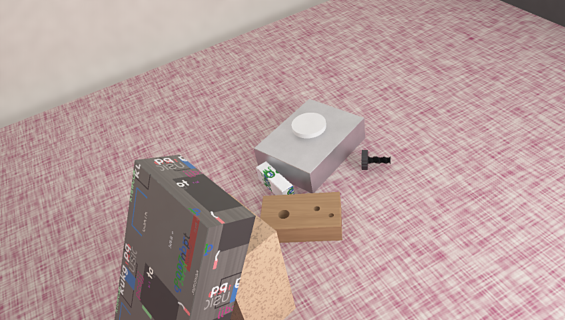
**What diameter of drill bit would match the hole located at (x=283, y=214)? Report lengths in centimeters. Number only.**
1.2

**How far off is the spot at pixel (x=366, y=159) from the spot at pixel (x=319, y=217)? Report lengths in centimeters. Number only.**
10.2

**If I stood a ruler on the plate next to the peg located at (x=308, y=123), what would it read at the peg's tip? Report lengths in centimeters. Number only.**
0.6

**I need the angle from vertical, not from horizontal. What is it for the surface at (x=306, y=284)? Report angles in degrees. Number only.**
90

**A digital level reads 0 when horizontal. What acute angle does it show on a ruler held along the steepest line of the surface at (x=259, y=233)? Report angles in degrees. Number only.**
0

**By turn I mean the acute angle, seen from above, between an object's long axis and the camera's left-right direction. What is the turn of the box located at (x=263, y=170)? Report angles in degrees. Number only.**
55

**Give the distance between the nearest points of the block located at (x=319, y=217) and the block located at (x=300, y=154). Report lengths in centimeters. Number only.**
2.0

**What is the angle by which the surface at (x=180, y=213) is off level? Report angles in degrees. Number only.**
61

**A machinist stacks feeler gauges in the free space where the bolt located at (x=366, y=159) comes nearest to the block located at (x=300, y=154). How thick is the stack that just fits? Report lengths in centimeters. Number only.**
1.9

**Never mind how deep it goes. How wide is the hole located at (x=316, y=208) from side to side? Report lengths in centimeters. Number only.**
0.7

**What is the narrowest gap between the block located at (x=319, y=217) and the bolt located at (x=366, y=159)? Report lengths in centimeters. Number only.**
5.4

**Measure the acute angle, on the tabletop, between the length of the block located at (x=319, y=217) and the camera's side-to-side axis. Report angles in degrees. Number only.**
4

